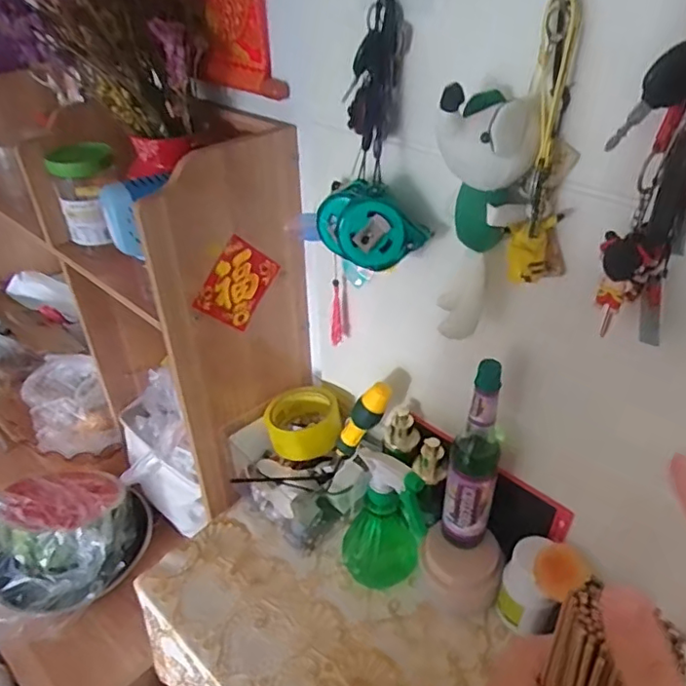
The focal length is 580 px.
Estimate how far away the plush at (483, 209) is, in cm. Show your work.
Endpoints: (457, 83), (457, 340)
True size ≈ 20.7 cm
Size in the image = 340 - 83 = 257 px
Distance from the camera = focal length * true size / size in the image = 580 * 20.7 / 257 = 46.7 cm
